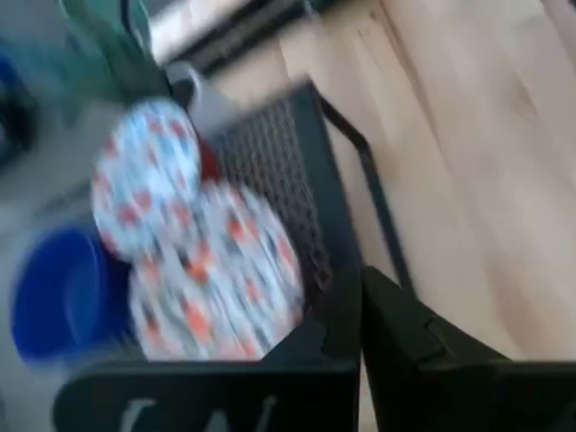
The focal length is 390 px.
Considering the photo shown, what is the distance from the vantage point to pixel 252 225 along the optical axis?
234mm

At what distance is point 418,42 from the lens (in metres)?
0.41

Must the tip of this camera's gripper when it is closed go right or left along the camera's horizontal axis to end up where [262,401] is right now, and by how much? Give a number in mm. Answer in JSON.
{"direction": "left", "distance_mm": 23}

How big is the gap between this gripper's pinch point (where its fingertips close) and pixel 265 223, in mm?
126

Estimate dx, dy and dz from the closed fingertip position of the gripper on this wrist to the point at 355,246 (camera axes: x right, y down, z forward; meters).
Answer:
(0.024, 0.000, 0.145)

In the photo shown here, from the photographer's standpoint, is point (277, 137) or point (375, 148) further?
point (375, 148)

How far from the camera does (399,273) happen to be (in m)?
0.37

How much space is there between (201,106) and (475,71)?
298 millimetres

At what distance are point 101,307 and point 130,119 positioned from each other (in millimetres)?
152

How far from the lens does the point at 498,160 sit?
0.34m

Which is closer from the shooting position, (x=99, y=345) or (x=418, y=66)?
(x=99, y=345)

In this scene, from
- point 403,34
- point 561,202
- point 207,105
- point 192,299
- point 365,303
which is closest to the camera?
point 365,303

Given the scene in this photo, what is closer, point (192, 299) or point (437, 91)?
point (192, 299)

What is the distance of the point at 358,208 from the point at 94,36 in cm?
30.7

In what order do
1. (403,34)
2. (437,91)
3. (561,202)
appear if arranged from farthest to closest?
(403,34), (437,91), (561,202)

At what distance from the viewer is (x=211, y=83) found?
1.890 feet

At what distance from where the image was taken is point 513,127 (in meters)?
0.34

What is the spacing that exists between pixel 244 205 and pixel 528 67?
0.996 feet

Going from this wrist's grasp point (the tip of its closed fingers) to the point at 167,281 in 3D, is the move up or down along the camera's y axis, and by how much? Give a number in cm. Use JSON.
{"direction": "down", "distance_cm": 2.3}

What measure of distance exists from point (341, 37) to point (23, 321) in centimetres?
44.1

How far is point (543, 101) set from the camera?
33.1 centimetres

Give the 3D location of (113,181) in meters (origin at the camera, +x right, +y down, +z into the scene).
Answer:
(-0.139, -0.027, 0.327)

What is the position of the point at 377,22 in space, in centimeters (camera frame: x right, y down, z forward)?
(10.5, -22.6, 44.6)

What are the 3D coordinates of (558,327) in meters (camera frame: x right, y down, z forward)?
(0.217, 0.089, 0.289)

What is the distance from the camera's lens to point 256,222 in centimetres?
23.3

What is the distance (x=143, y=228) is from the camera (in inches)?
11.46

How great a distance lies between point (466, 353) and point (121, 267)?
325mm
